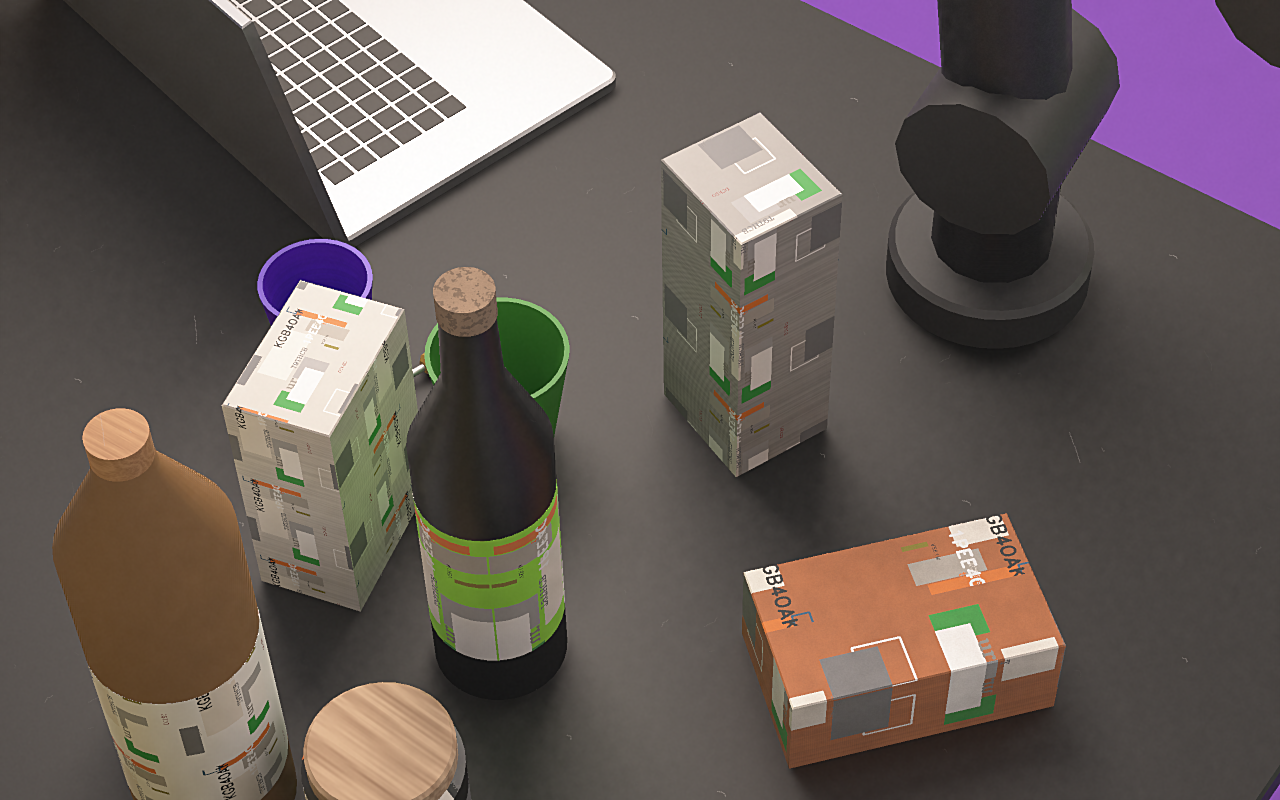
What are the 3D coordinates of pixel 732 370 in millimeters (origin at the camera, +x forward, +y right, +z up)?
(1428, 53, 17)

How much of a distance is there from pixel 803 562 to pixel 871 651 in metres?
0.069

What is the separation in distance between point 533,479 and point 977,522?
0.279m

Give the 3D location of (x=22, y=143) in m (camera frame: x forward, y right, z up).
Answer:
(1.691, -0.420, 0.174)

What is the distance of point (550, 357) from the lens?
1490 millimetres

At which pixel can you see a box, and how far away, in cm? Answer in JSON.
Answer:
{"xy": [326, 443], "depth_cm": 132.0}

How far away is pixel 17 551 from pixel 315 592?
7.24 inches

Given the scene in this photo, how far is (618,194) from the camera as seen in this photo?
1.651 meters

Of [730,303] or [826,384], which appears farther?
[826,384]

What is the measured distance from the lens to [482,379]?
1.221 meters

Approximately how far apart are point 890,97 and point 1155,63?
4.533 ft

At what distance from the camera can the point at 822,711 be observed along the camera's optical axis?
1.330 m

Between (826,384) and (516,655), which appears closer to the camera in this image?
(516,655)

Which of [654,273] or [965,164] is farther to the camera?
[654,273]

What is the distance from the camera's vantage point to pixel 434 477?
1.258m

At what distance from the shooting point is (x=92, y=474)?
3.725 feet

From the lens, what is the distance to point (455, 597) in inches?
52.34

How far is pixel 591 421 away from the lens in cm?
152.7
